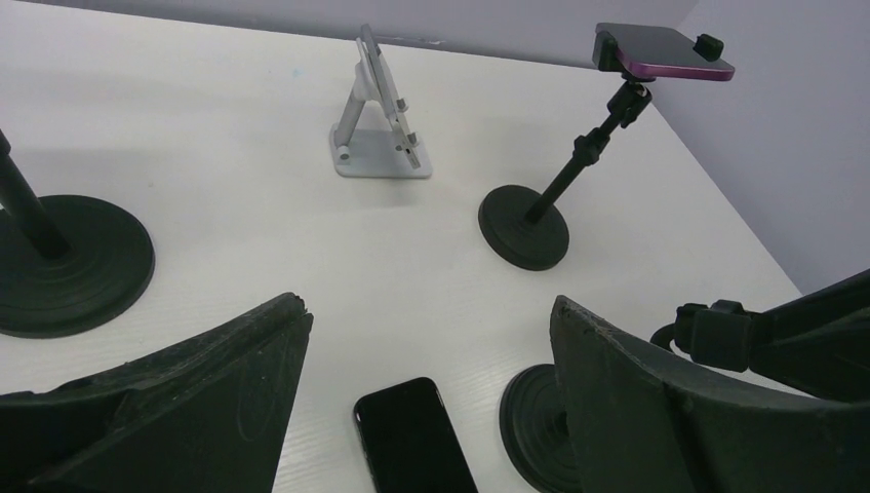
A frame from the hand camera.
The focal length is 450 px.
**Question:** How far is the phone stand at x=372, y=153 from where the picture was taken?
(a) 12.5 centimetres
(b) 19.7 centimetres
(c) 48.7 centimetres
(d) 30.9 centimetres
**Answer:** (c)

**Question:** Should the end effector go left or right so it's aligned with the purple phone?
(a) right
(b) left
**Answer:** (a)

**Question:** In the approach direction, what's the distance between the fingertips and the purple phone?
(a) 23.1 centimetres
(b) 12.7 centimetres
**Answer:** (a)

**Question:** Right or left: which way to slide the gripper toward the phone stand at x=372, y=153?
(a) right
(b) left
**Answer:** (b)

